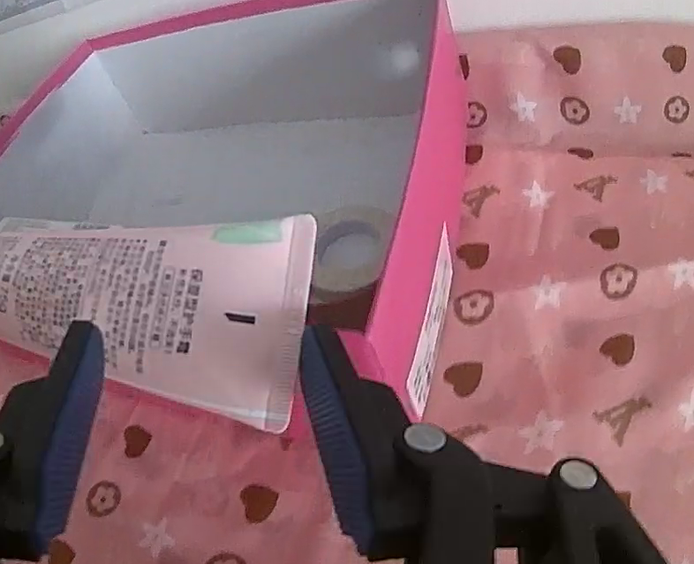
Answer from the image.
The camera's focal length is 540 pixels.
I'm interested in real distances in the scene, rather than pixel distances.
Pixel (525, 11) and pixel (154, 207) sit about 30.3 centimetres from each other.
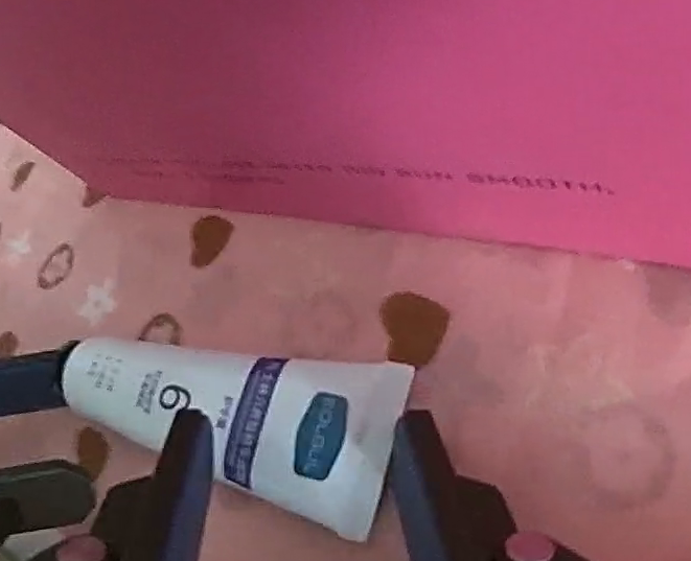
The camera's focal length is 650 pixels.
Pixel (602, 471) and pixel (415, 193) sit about 6.8 centimetres from each other.
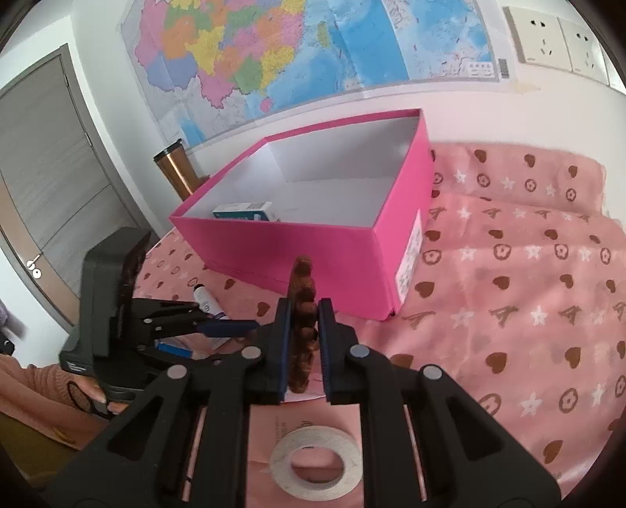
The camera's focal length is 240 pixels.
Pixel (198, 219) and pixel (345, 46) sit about 31.6 centimetres from each other.
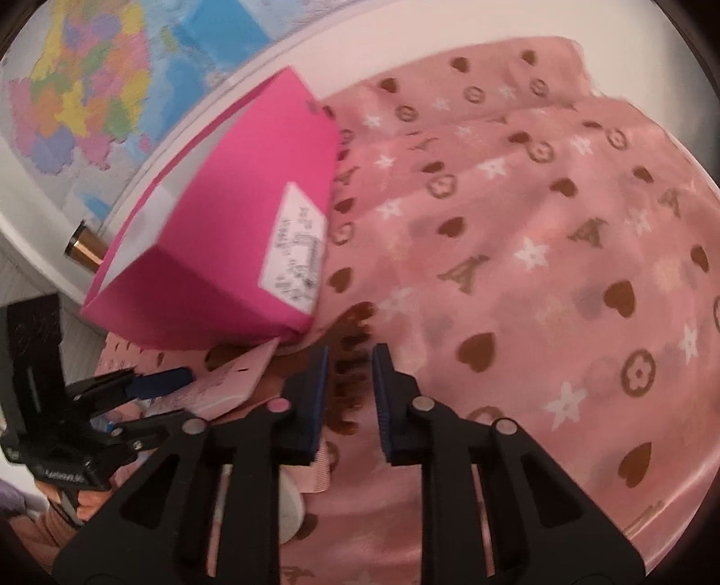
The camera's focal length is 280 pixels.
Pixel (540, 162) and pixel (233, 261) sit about 19.6 centimetres from each other.
